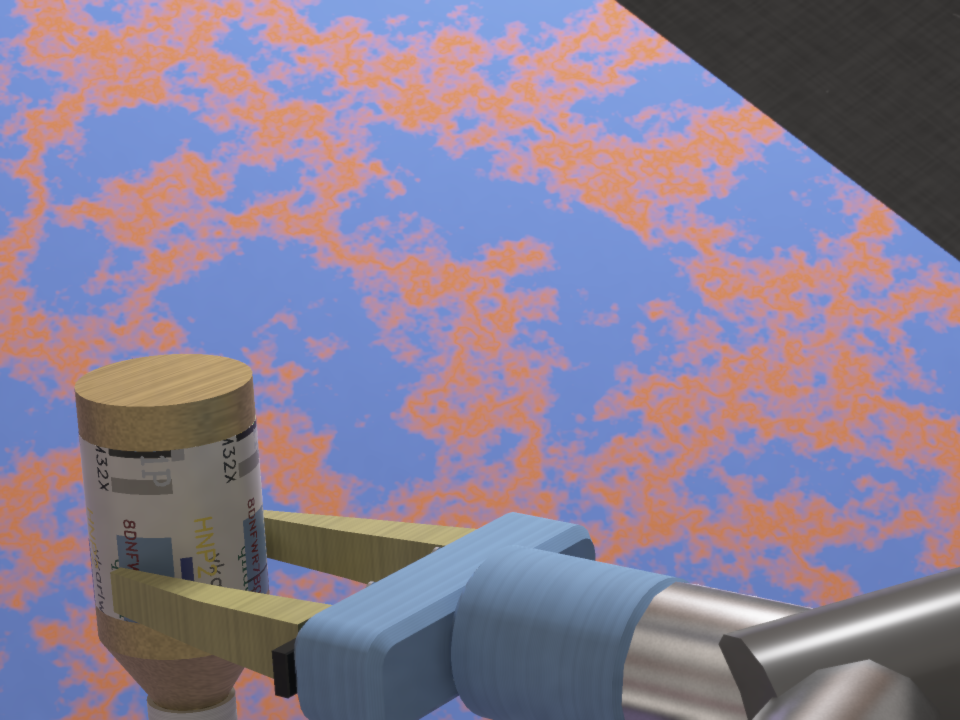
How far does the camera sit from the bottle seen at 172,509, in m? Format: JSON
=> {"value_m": 0.901}
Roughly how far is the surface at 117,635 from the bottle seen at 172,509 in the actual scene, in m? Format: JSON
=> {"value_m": 0.051}
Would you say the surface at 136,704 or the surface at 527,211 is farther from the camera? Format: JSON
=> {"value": "surface at 527,211"}
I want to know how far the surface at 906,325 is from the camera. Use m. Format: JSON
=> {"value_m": 1.234}
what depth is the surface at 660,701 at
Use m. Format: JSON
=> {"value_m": 0.798}
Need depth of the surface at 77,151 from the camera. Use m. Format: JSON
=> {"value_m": 1.286}
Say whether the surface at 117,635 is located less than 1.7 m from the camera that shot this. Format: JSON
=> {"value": true}
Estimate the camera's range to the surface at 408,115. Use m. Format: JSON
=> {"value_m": 1.306}
